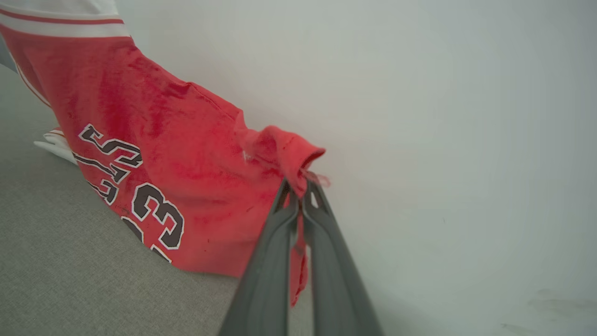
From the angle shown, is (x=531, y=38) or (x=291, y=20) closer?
(x=531, y=38)

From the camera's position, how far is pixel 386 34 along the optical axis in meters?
0.230

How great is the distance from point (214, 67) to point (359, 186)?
270 millimetres

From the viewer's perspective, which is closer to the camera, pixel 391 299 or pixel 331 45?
pixel 331 45

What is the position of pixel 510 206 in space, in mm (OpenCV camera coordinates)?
(259, 51, 263)

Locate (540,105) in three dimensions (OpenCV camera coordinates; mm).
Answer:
(237, -58, 208)

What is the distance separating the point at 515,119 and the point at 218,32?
14.12 inches

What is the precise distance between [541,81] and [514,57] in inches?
1.40

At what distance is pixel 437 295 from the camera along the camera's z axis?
0.373m

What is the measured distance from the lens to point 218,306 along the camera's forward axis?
0.812 feet

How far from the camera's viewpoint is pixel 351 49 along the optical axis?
0.818 feet

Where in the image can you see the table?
(69, 271)

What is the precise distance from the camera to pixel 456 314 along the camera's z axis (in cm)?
37.6

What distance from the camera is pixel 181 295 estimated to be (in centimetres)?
24.2

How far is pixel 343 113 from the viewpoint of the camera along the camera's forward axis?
28.6 centimetres

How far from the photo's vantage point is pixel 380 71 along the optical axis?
0.816 ft

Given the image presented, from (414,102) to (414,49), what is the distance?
0.179ft

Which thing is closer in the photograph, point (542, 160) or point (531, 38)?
point (531, 38)
